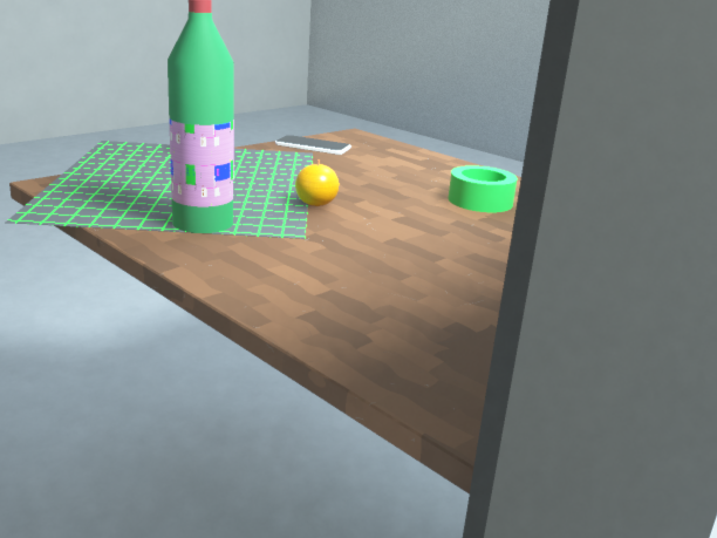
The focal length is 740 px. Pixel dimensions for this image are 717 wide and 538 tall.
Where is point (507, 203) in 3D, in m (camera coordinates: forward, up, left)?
(1.240, 0.110, -0.250)

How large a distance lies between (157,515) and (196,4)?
1.11 meters

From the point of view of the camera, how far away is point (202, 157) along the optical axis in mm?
1008

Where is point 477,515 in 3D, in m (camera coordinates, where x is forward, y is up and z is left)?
(0.609, -0.202, -0.098)

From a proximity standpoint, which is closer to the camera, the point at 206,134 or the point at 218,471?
the point at 206,134

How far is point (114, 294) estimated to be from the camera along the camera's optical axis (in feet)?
8.35

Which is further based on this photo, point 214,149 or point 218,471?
point 218,471

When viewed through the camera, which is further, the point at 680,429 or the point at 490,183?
the point at 490,183

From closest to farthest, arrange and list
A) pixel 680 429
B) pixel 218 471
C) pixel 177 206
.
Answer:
pixel 680 429
pixel 177 206
pixel 218 471

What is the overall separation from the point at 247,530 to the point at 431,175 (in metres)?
0.84

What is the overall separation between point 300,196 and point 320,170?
0.05m

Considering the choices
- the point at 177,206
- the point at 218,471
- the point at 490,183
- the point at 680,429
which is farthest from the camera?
the point at 218,471

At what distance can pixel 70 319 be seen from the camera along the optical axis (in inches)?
93.08

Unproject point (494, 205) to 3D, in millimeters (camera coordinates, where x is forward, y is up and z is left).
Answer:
(1227, 105, -226)

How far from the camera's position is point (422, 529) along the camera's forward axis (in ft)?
5.30

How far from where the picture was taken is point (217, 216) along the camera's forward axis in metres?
1.05

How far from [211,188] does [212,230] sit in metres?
0.06

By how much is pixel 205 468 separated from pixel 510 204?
98.4cm

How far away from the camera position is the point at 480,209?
122.8cm

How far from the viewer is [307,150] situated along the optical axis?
1.52 m

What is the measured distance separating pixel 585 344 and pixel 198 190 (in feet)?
1.96

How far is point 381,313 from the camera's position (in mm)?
862

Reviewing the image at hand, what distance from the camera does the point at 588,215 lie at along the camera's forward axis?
551 millimetres
